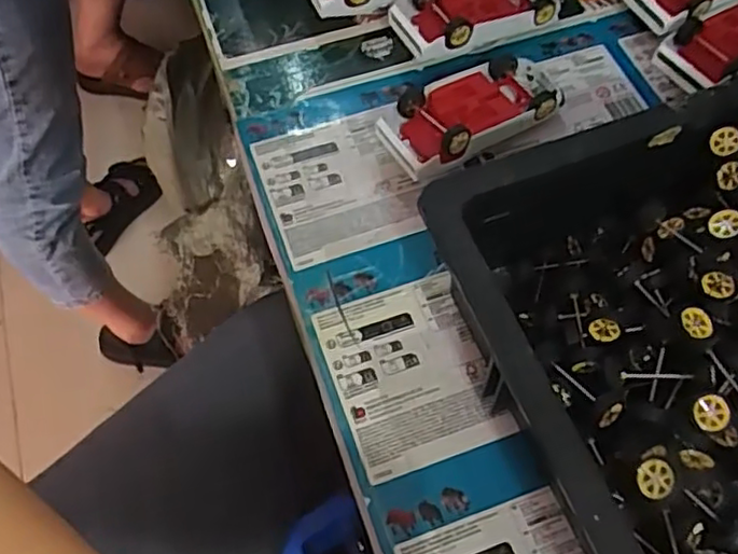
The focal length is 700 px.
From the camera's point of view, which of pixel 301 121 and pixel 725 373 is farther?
pixel 301 121

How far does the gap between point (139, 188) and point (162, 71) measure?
0.915 feet

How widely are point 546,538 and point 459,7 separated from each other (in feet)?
1.172

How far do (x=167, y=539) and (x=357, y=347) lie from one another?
22.4 centimetres

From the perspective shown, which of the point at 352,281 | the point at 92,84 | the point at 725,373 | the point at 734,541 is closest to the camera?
the point at 734,541

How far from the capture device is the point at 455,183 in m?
0.355

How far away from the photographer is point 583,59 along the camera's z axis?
0.523 m

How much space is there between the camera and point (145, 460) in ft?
1.728

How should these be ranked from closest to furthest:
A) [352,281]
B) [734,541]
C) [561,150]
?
[734,541] → [561,150] → [352,281]

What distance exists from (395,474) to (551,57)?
33.2cm

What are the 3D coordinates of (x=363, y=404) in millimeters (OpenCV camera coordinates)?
(-3, 73, 398)

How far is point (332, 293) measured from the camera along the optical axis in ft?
1.413

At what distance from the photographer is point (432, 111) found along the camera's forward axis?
46.8cm

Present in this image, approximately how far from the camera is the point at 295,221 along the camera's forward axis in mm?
460

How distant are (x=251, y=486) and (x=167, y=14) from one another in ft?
4.589

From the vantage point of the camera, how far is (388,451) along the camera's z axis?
386 mm

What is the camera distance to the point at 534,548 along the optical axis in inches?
14.21

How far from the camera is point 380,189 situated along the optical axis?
46.9 cm

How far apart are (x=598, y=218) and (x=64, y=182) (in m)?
0.637

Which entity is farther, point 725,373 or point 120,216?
point 120,216

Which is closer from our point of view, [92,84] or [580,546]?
[580,546]

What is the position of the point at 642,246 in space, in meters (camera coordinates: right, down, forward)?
(0.159, -0.018, 0.404)

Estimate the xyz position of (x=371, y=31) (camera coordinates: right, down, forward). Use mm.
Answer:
(2, -191, 543)
